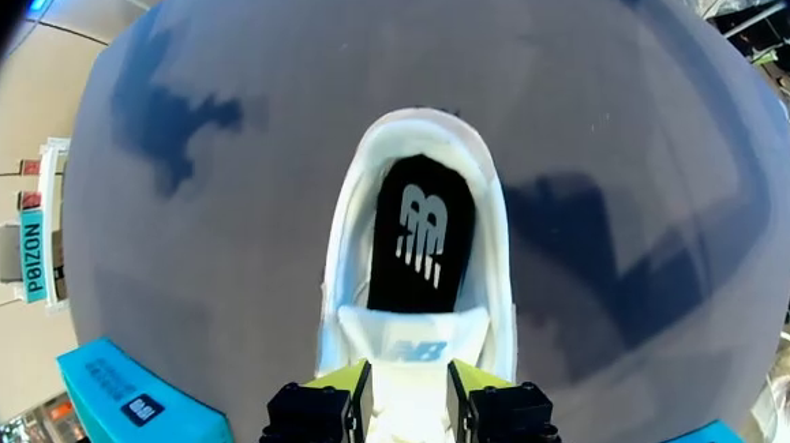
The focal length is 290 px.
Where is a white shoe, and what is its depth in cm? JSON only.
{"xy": [418, 297], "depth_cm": 17.7}
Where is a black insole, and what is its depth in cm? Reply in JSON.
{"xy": [423, 222], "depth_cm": 17.0}
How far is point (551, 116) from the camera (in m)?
0.195
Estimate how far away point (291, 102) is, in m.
0.213
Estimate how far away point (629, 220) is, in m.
0.196
